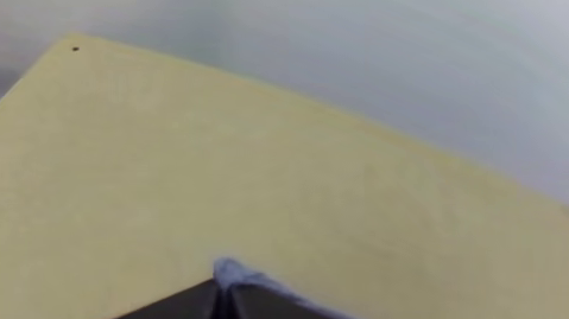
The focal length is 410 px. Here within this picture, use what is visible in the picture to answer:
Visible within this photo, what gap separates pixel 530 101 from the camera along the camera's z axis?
0.416 meters

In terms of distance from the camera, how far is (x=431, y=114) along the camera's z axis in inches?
17.80

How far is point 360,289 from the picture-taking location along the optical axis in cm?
25.8

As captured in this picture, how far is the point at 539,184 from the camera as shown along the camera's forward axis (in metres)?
0.492

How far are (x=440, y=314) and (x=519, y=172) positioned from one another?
12.48 inches

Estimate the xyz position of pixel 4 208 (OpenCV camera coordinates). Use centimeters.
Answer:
(-17.8, 3.0, 21.7)

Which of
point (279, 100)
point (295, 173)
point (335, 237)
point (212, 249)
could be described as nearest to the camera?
point (212, 249)

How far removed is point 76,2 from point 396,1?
0.343 metres

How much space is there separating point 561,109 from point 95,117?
500mm

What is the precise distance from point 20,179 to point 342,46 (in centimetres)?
32.4

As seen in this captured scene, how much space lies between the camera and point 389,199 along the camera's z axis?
321mm

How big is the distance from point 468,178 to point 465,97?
10.4 centimetres

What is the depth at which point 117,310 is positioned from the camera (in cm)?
20.1

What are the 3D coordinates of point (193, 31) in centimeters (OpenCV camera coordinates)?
(-9.5, -13.9, 41.8)

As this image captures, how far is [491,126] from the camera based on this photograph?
0.447m

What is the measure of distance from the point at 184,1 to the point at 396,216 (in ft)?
0.958

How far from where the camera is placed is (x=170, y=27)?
417 mm

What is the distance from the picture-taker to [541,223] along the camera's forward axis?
14.62 inches

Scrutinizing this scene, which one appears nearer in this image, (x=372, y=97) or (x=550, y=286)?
(x=550, y=286)

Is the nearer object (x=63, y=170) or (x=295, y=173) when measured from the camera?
(x=63, y=170)

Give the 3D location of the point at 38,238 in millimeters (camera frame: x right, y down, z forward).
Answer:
(-148, 48, 212)

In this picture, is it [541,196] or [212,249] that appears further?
[541,196]

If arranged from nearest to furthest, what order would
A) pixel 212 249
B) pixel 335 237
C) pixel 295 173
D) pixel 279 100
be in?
pixel 212 249, pixel 335 237, pixel 295 173, pixel 279 100
